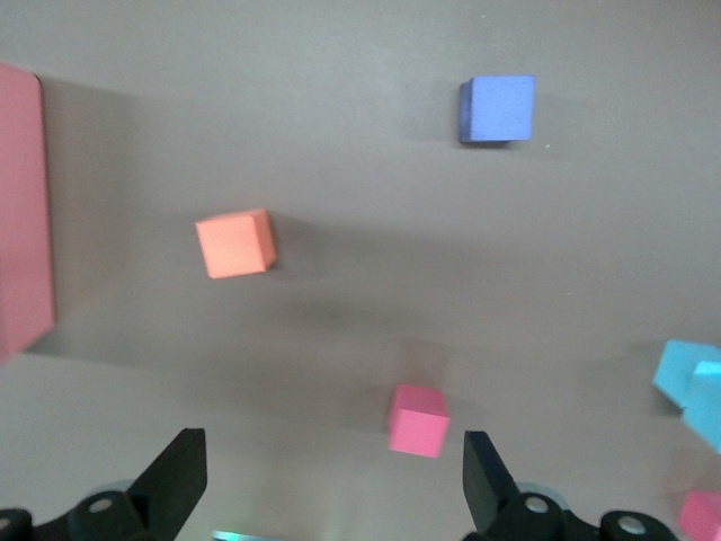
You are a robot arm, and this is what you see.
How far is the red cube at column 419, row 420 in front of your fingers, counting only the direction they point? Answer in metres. 0.343 metres.
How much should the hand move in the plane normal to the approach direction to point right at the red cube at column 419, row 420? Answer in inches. Right: 3.0 inches / down: 5.6 inches.
